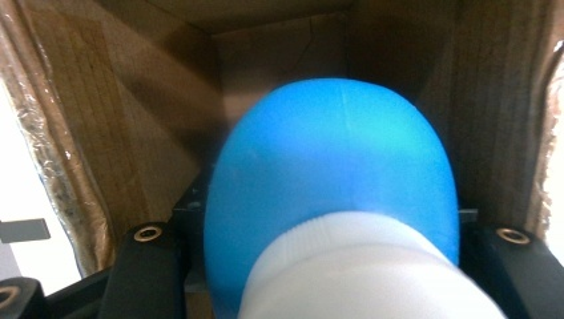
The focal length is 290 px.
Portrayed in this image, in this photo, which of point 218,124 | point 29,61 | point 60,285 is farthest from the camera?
point 60,285

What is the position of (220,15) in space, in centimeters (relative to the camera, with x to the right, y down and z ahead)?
(-3.2, -7.5, 14.9)

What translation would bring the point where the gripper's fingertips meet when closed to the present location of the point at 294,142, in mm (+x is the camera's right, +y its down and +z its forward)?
(-7, -12, -45)

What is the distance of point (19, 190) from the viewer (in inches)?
9.99

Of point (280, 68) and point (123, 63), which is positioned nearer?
point (123, 63)

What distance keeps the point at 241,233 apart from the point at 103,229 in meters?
0.031

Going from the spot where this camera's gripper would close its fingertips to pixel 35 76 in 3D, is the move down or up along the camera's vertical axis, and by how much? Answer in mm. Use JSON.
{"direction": "up", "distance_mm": 23}

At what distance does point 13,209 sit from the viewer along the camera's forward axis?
0.259 metres

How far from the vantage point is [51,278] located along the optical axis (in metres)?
0.277

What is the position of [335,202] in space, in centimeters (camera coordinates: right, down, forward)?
(1.3, 1.0, 6.8)

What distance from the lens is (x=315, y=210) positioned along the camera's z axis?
0.068 m

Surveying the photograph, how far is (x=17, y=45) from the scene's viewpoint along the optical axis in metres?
0.053

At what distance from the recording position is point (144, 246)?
2.68 inches

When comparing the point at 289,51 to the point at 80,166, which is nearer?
the point at 80,166

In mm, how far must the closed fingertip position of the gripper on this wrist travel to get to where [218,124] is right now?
93

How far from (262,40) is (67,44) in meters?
0.151

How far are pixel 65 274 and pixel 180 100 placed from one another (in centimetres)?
26.1

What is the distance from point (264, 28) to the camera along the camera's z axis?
7.74 inches

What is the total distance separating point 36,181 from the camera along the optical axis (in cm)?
25.1

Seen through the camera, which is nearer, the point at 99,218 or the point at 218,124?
the point at 99,218

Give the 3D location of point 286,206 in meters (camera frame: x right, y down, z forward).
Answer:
(0.001, 0.011, 0.069)

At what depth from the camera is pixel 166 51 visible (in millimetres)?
117

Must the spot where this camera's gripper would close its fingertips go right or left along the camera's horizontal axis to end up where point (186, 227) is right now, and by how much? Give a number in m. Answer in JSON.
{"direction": "left", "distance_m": 0.036}

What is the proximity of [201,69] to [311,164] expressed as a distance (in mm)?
120

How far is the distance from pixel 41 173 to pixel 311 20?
182mm

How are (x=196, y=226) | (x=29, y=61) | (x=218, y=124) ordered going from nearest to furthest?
(x=29, y=61) < (x=196, y=226) < (x=218, y=124)

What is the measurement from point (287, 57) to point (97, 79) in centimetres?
14.8
